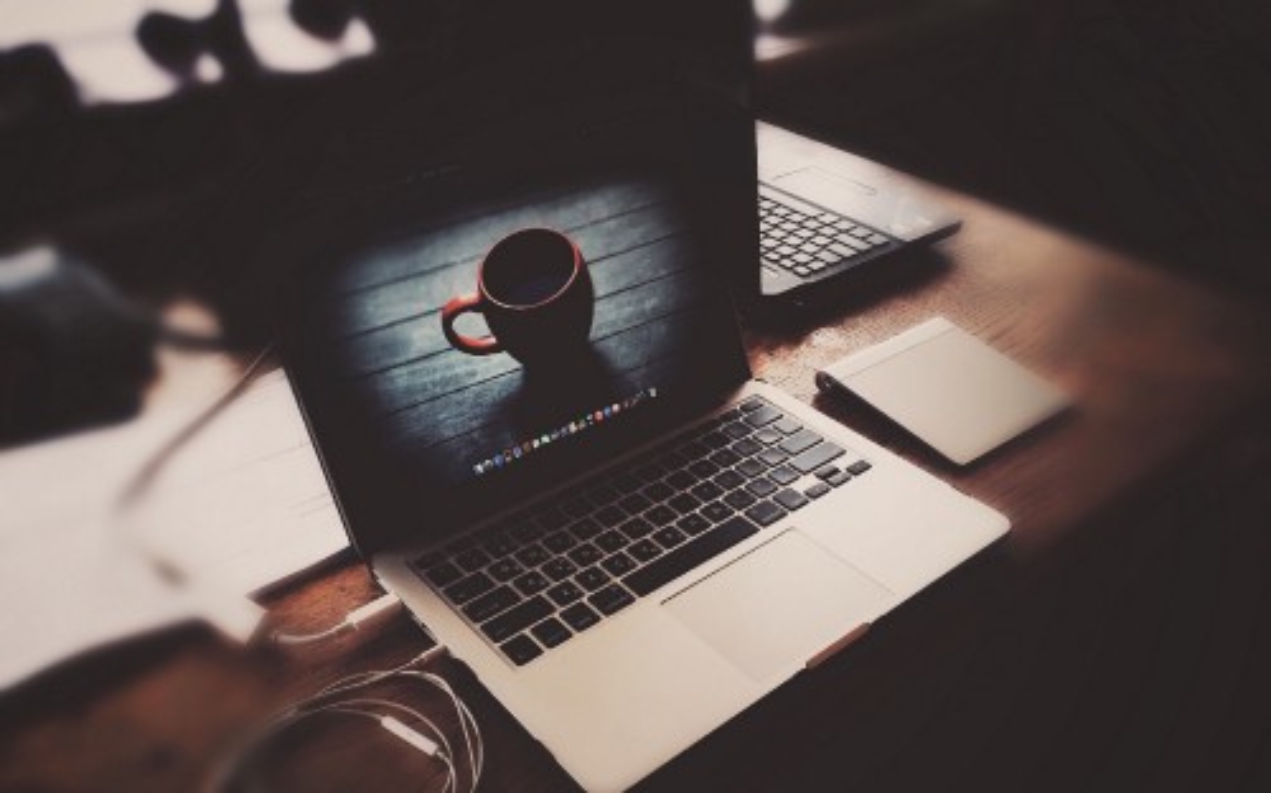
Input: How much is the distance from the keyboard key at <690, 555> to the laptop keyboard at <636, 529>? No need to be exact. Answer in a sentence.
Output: That's roughly 4 cm.
